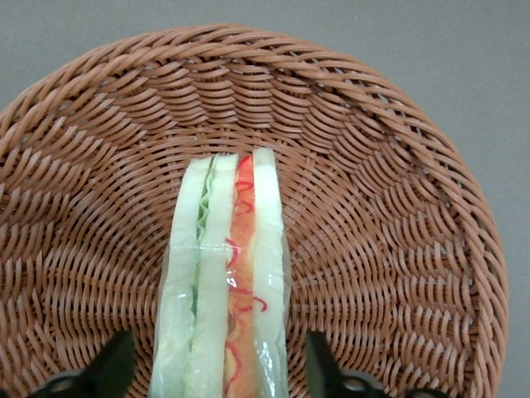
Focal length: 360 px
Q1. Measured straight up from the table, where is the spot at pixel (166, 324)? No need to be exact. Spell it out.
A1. ten centimetres

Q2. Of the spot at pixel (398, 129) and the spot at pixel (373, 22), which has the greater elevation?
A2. the spot at pixel (398, 129)

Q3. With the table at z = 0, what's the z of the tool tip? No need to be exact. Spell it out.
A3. seven centimetres

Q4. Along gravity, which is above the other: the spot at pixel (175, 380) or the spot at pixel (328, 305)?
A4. the spot at pixel (175, 380)

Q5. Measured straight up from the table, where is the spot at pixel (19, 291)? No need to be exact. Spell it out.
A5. two centimetres

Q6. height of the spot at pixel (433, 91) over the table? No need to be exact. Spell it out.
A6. zero centimetres

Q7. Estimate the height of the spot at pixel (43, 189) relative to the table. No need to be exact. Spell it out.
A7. three centimetres

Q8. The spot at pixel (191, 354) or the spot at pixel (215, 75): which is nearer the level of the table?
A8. the spot at pixel (215, 75)

